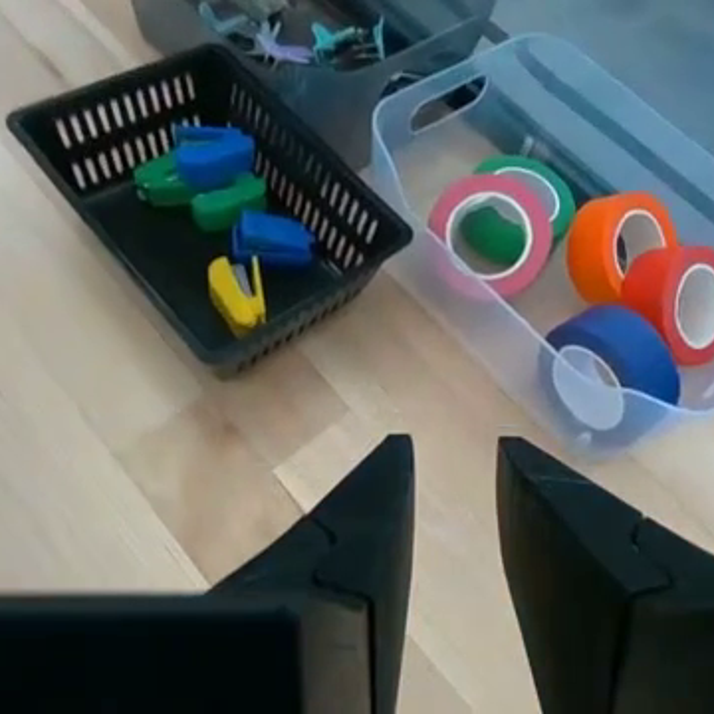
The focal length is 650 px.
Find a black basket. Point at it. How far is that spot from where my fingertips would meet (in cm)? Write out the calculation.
Where the fingertips would meet: pixel (462, 464), depth: about 10.9 cm
Black basket: pixel (96, 129), depth: about 30.8 cm
Ahead = object depth - fingertip depth = 30.8 - 10.9 = 19.9 cm
Right of the fingertips: about -15.7 cm
Down from the fingertips: about -12.7 cm
Total distance = sqrt(ahead^2 + right^2 + down^2) = sqrt(19.9^2 + (-15.7)^2 + (-12.7)^2) = 28.4 cm
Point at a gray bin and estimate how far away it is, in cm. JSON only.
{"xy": [334, 98], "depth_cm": 31.7}
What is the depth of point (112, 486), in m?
0.268
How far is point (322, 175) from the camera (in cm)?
31.5
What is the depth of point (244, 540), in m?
0.267
